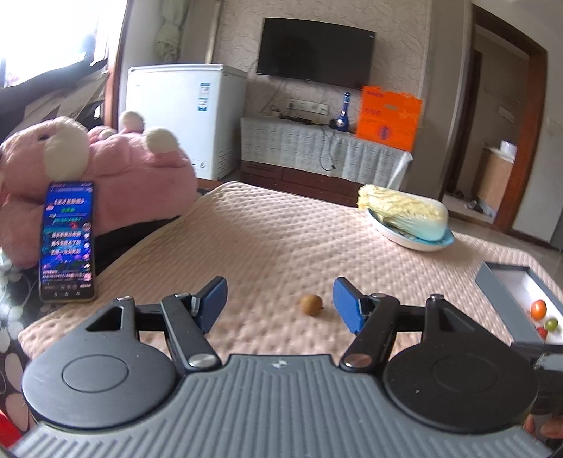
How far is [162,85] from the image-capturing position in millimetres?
1577

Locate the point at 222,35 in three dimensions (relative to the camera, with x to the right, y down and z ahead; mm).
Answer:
(-529, -1699, 1928)

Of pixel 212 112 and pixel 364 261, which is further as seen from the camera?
pixel 212 112

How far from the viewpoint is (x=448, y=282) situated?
1.226 ft

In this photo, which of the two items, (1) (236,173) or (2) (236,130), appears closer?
(2) (236,130)

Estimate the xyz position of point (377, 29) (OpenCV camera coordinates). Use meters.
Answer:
(0.804, -1.598, 1.647)

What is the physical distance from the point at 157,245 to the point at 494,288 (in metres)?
0.549

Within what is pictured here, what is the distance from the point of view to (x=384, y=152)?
5.456 ft

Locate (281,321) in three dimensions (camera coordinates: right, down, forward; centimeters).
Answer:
(0.1, 11.0, 27.3)

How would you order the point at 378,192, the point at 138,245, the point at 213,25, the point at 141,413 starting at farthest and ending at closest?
the point at 213,25, the point at 378,192, the point at 138,245, the point at 141,413

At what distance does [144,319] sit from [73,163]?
1.123 feet

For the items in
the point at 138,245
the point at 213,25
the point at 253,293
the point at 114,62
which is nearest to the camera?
the point at 253,293

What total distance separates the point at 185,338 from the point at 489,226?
10.227ft

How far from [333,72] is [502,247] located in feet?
5.988

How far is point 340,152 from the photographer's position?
68.87 inches

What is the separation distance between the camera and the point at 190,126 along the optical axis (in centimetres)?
168.3

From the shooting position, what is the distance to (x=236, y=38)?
1926mm

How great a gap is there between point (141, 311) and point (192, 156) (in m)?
1.853

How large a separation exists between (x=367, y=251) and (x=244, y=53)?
222.5 cm

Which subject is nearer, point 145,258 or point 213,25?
point 145,258

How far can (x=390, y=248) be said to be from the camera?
1.497ft

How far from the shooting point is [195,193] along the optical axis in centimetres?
44.4

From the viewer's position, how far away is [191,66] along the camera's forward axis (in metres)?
1.489
